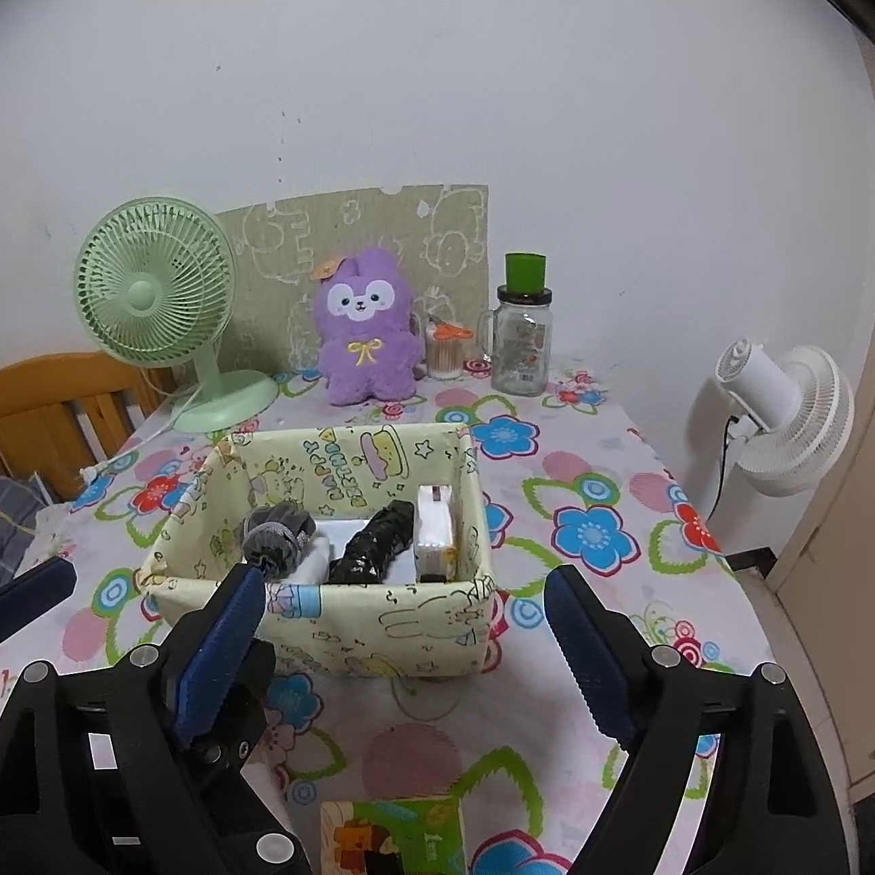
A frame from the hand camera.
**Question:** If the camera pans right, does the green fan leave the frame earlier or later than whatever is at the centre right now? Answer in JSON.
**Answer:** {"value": "earlier"}

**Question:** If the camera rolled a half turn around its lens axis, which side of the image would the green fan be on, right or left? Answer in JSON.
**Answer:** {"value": "right"}

